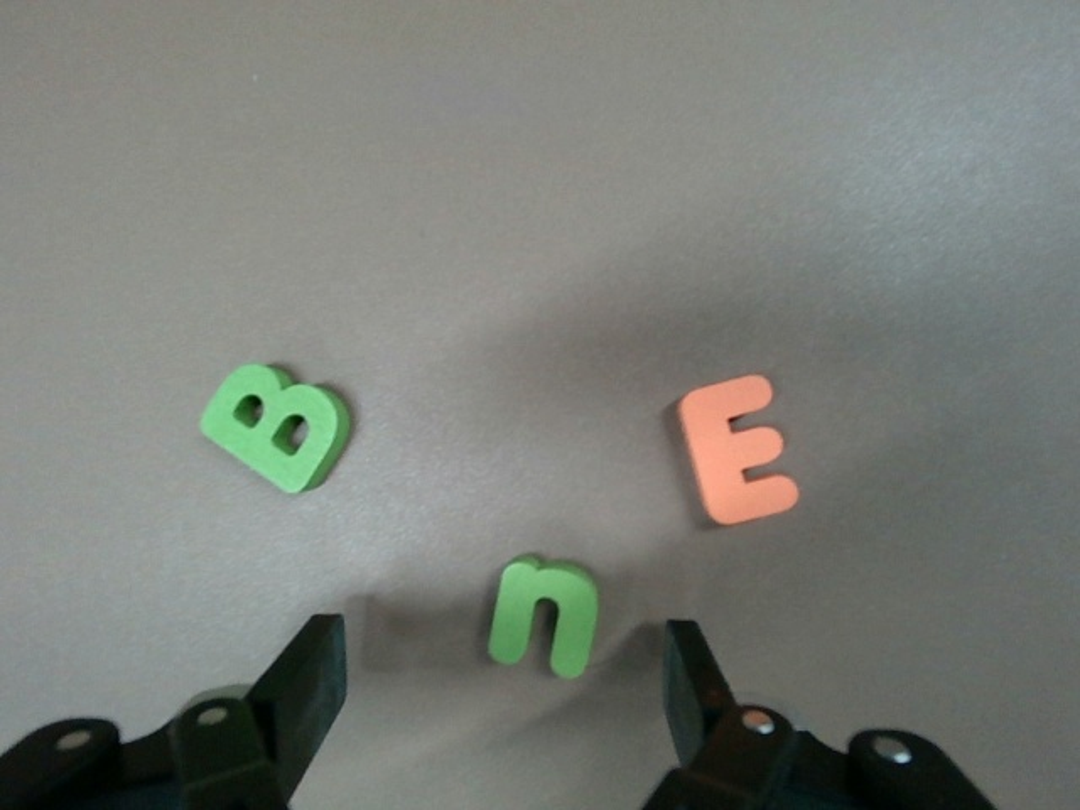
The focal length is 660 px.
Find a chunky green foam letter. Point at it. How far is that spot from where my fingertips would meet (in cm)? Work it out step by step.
Where the fingertips would meet: at (504, 659), depth ≈ 16.4 cm
Chunky green foam letter: at (257, 412), depth ≈ 16.2 cm
Ahead = object depth − fingertip depth = 16.2 − 16.4 = -0.2 cm
Right of the fingertips ≈ -6.1 cm
Down from the fingertips ≈ -6.2 cm
Distance = √(ahead² + right² + down²) = √((-0.2)² + (-6.1)² + (-6.2)²) = 8.7 cm
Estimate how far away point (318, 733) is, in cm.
13.9
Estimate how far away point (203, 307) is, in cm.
16.5
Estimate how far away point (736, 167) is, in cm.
15.6
